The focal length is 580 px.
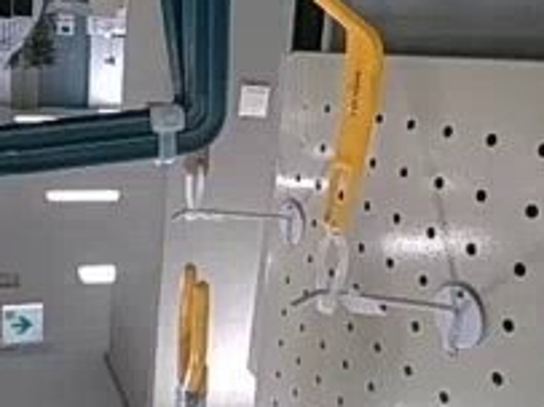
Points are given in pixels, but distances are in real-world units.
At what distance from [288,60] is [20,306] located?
3.269 meters

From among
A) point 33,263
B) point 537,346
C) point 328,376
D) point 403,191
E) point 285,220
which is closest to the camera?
point 537,346

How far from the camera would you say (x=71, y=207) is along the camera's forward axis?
3693mm

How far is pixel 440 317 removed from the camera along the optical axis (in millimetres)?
348

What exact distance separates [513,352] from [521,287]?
0.033m

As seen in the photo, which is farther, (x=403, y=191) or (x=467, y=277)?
(x=403, y=191)

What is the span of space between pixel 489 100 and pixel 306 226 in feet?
0.616

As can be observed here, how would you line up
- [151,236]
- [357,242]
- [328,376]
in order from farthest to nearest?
[151,236], [328,376], [357,242]

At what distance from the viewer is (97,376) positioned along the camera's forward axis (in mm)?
3189

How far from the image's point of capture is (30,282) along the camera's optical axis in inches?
133.61

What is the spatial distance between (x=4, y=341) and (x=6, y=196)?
951 millimetres

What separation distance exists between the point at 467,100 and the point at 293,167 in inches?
7.11

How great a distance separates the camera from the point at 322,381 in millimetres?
459

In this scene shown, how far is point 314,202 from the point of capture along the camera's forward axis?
0.460 metres

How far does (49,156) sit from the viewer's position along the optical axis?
0.122 meters

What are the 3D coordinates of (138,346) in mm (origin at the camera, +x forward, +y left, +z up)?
(2800, 659, -705)

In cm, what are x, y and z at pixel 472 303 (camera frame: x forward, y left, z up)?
(32.8, -10.2, -5.2)

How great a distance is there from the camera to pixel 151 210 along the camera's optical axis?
2.575m

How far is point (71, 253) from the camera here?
11.707 feet

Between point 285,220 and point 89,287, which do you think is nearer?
point 285,220

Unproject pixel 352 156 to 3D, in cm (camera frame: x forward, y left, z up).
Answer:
(27.7, -3.5, 2.2)

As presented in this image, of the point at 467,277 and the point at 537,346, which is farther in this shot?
the point at 467,277

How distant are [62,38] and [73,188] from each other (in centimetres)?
144.9
